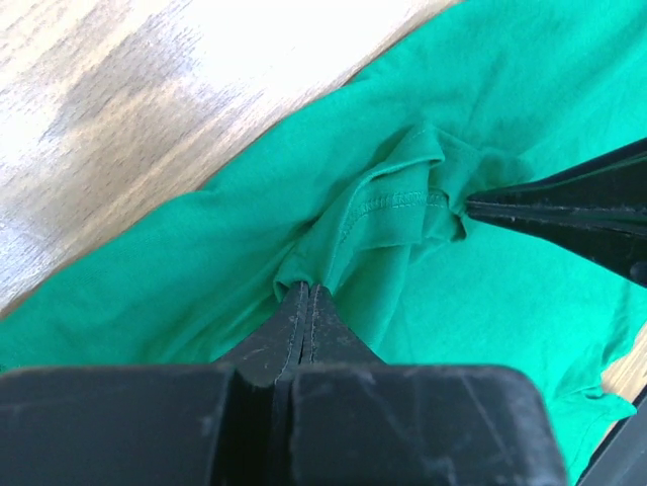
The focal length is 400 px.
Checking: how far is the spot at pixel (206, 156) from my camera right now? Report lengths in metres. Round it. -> ~0.15 metres
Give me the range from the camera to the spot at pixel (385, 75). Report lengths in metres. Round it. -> ~0.16 metres
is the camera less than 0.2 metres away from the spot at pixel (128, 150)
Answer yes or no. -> yes
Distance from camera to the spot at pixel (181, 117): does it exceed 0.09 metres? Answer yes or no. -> yes
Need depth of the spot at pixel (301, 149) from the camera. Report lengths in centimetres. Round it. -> ~15 centimetres
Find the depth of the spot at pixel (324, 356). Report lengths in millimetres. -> ~80 millimetres
